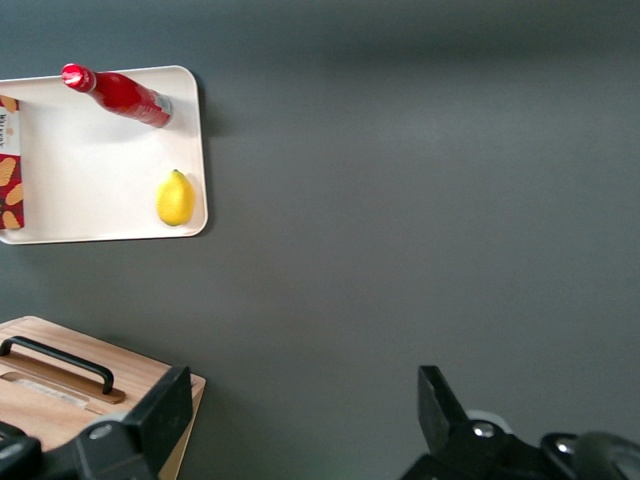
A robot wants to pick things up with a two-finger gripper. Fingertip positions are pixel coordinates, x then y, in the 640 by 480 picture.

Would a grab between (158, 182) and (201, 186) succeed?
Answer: Yes

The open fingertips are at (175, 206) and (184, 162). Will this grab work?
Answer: No

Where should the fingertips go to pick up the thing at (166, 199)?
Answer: [[153, 199], [201, 183]]

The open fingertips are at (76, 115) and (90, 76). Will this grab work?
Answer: No

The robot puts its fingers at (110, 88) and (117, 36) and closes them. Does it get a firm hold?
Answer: No

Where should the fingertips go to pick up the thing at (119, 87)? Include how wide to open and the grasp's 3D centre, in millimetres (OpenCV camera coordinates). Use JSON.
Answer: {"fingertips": [[91, 106], [105, 67]], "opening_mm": 50, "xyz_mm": [-273, -186, 461]}

